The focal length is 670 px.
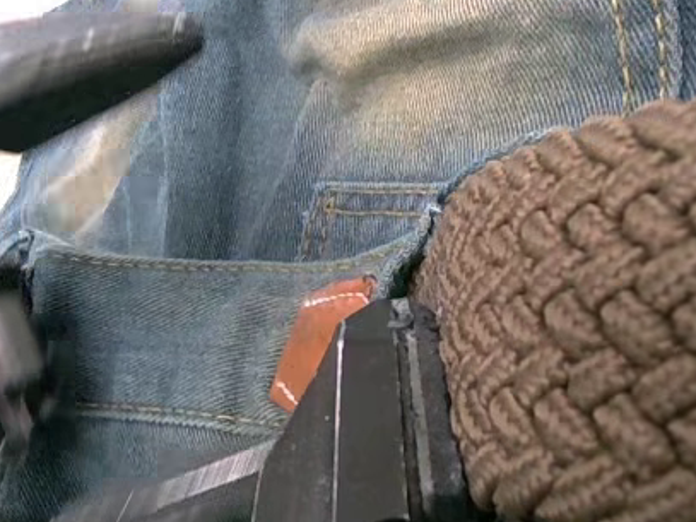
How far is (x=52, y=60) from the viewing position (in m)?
0.115

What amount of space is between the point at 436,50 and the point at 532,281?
10.9cm

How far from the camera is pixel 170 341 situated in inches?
5.80

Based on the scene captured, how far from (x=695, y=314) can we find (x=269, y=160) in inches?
5.50

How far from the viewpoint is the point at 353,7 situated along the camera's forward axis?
18.9 cm

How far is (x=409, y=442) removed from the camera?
2.50 inches

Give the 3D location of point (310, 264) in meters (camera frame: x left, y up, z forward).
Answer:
(0.008, -0.001, 0.140)

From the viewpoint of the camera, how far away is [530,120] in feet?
0.422

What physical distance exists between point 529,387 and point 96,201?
7.60 inches

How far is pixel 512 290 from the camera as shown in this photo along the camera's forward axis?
0.205ft

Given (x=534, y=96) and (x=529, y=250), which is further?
(x=534, y=96)

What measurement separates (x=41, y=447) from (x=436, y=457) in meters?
0.126

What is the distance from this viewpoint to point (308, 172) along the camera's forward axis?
0.556 ft

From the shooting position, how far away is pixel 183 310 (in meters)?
0.149

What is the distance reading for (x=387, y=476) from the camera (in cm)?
6.1

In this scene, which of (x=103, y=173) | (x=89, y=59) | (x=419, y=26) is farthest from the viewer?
(x=103, y=173)

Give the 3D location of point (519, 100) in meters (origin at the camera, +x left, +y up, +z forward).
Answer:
(-0.034, 0.032, 0.133)

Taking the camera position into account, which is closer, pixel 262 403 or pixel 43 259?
pixel 262 403

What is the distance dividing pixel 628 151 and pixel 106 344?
0.430 ft

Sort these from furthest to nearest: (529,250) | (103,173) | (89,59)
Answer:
(103,173), (89,59), (529,250)

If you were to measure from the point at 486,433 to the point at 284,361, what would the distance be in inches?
2.69

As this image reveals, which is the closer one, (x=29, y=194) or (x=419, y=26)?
(x=419, y=26)

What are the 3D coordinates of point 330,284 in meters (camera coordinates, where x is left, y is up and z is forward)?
(0.003, -0.005, 0.128)
